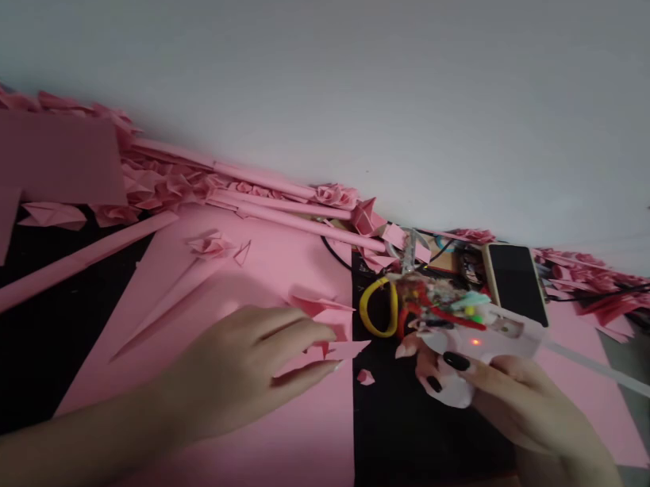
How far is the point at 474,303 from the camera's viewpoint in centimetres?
17.1

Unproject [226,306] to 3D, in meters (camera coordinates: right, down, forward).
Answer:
(-0.092, 0.077, 0.225)

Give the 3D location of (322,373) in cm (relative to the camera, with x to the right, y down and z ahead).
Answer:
(-0.2, 11.6, 16.2)

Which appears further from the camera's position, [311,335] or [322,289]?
[322,289]

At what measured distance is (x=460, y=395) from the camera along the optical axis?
0.623ft

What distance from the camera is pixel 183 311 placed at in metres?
0.207

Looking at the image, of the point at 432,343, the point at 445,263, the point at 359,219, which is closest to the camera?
the point at 432,343

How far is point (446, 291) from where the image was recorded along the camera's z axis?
0.179 m

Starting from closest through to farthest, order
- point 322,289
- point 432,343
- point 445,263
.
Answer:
point 432,343
point 322,289
point 445,263

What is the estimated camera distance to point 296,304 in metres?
0.252

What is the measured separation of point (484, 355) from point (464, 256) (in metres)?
0.287

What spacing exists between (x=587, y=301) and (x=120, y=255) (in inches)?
29.09

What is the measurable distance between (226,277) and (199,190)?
0.379 ft

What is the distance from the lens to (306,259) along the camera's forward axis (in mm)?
298

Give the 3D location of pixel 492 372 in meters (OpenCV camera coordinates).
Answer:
(0.109, 0.113, 0.165)

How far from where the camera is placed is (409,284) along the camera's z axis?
7.59 inches

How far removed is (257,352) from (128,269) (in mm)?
164

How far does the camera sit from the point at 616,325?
1.552 ft

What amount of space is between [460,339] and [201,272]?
0.229 meters

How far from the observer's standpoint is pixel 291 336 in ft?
0.477

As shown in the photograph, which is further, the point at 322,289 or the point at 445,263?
the point at 445,263

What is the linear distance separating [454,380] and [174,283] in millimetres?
252
